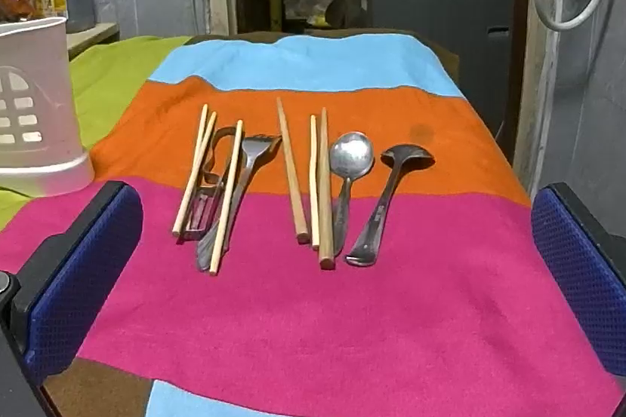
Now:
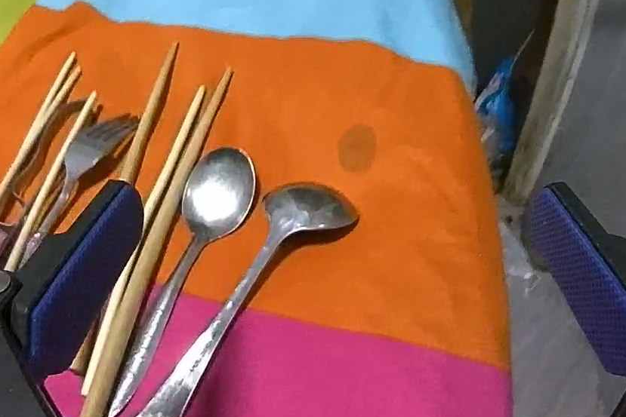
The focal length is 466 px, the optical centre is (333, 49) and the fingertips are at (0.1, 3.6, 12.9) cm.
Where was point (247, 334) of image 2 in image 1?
[400, 202]
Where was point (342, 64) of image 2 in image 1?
[396, 99]
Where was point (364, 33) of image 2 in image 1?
[404, 82]
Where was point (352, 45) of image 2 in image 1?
[399, 89]
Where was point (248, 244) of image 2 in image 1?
[379, 174]
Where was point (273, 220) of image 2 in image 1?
[394, 156]
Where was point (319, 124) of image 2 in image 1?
[394, 126]
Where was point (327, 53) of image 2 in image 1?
[384, 95]
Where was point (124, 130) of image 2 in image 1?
[269, 139]
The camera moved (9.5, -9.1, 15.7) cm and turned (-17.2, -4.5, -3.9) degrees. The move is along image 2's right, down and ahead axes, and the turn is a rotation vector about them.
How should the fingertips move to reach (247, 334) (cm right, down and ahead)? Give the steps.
In image 1: (400, 202)
Lens distortion: too large to triangulate
Estimated depth ≈ 14.9 cm
Right of the camera ≈ -3.2 cm
Down from the camera ≈ 10.7 cm
From the fingertips = (right, down, depth) - fingertips = (-3.2, 10.7, 14.9) - (0.1, 3.6, 12.9) = (-3.3, 7.1, 2.0) cm
Between the fingers? no
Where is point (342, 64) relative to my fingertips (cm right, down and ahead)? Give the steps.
In image 1: (396, 99)
Lens distortion: small
Without the rotation = (396, 99) rotated by (17.2, 4.5, 3.9) degrees = (436, -37)
Parallax in y = -37 - 64 = -101 px
Pixels from centre = -37 - 49 = -86 px
Depth = (focal length · move down - pixels from centre · move ahead) / parallax = (466 · (-9.1) - (-86) · 15.7) / (-101) = (-4240.6 - (-1350.2)) / (-101) = -2890.4 / (-101) = 28.6 cm
Right of the camera = (x - centre x) · depth / focal length = (342 - 333) · 28.6 / 466 = 0.6 cm
Down from the camera = (y - centre y) · depth / focal length = (64 - 49) · 28.6 / 466 = 0.9 cm
From the fingertips = (right, down, depth) - fingertips = (0.6, 0.9, 28.6) - (0.1, 3.6, 12.9) = (0.5, -2.7, 15.7) cm
Between the fingers? no
